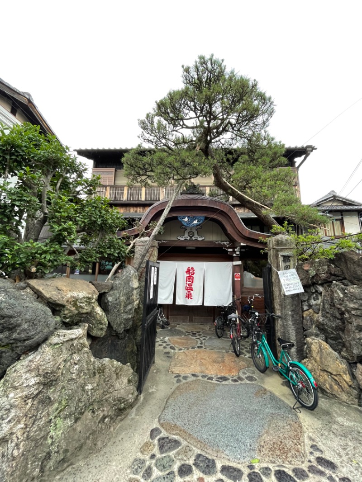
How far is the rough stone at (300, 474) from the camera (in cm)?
240.8
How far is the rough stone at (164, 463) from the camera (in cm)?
252.7
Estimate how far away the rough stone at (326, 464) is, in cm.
253.7
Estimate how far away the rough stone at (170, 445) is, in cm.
280.5
